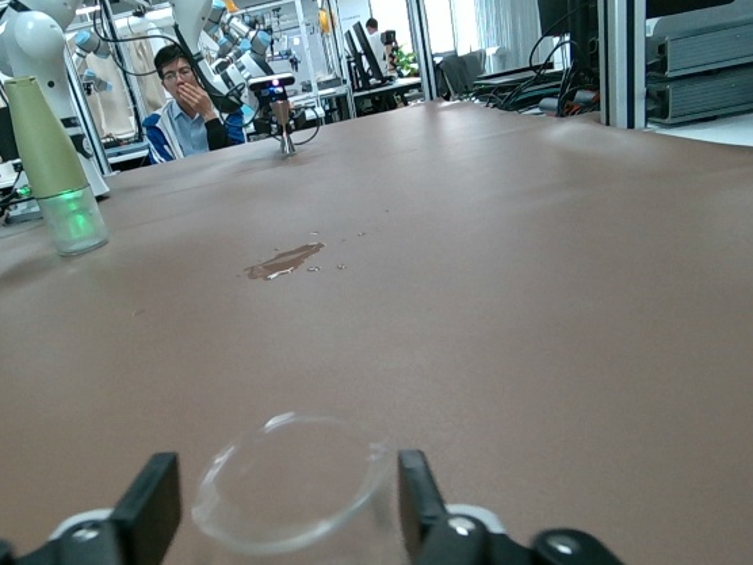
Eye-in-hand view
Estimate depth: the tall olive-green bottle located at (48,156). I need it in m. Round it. Looks like 0.68m.
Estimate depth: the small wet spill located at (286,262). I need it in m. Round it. Looks like 0.50m.
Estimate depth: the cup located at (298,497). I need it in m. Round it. Looks like 0.21m.
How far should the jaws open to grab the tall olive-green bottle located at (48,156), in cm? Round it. It measures about 7cm.
